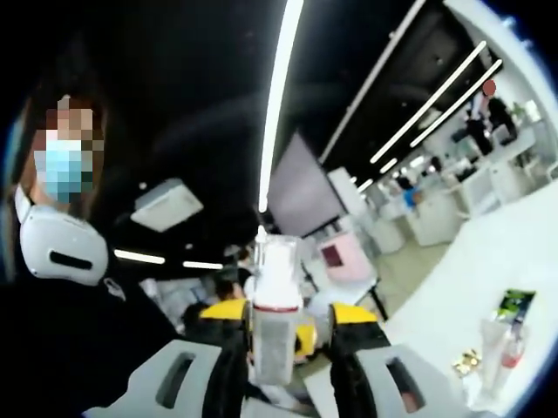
1. What is the depth value of the spot at (165,159)? (in meters) Reply in plain English.
Estimated at 1.91 metres.
2. Which is nearer to us in this shot, the spot at (308,216) or the spot at (258,153)? Reply in plain English.
The spot at (308,216) is closer.
3. What distance separates the spot at (234,131) from the camera? (in meters) Reply in plain English.
About 2.22 metres from the camera.
4. How much greater is the camera distance to the spot at (167,104) than to the spot at (244,307)? (in meters) Reply in plain English.
My estimate is 1.24 metres.
